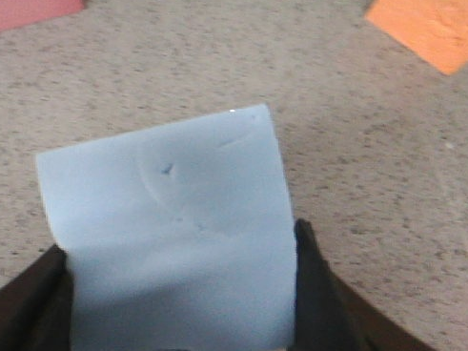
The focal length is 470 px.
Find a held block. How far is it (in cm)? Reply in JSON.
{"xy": [172, 249], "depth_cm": 10.7}
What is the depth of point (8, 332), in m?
0.076
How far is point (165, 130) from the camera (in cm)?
11.3
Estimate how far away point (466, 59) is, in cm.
26.4
